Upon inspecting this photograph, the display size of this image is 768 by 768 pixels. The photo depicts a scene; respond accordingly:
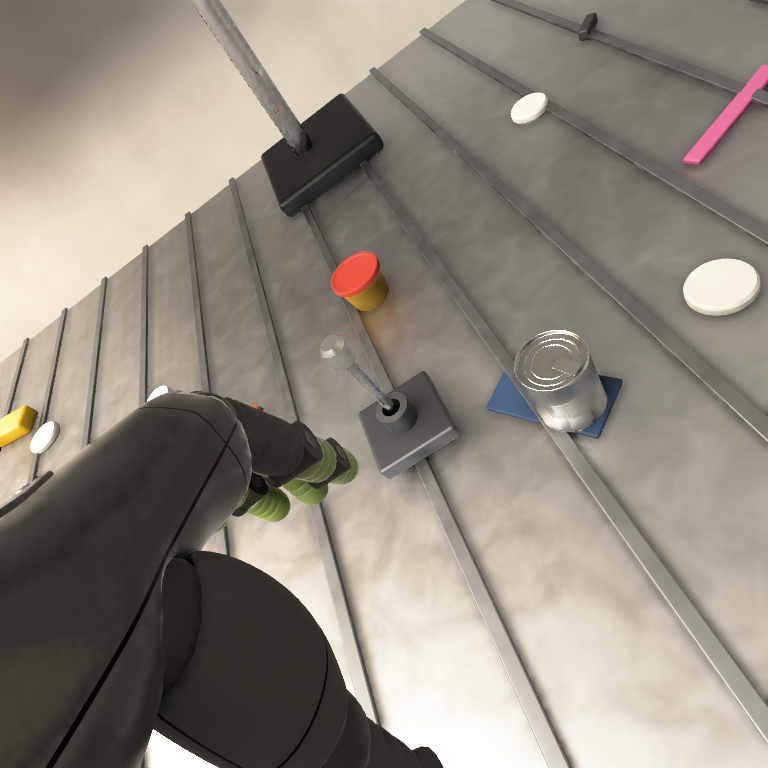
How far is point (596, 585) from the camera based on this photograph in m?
0.471

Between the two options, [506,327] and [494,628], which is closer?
[494,628]

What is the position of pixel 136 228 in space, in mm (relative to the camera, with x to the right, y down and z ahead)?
(-907, -570, 2009)

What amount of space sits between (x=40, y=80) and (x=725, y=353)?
1.963 metres

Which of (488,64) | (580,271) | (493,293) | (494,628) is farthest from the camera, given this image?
(488,64)

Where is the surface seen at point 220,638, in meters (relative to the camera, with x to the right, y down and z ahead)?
(-0.026, 0.041, 0.088)

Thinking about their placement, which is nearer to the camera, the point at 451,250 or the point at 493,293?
the point at 493,293

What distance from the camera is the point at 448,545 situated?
558 mm

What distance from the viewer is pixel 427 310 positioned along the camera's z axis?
0.762m

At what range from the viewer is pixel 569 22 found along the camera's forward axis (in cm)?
96.6

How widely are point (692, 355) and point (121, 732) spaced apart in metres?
0.571

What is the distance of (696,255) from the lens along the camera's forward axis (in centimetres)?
59.6

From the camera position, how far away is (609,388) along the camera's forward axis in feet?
1.825

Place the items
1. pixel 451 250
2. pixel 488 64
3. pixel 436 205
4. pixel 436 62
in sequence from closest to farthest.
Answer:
pixel 451 250, pixel 436 205, pixel 488 64, pixel 436 62

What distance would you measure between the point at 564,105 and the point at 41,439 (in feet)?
3.746

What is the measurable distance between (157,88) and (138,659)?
6.728ft

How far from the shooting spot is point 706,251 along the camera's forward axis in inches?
23.32

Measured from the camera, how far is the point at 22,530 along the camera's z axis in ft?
0.261

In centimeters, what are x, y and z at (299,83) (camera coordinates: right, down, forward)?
(-28.6, -101.6, 185.4)

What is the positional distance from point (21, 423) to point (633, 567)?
47.26 inches

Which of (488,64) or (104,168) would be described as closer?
(488,64)

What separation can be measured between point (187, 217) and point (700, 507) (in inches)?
50.82

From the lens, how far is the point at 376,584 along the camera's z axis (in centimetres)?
57.5
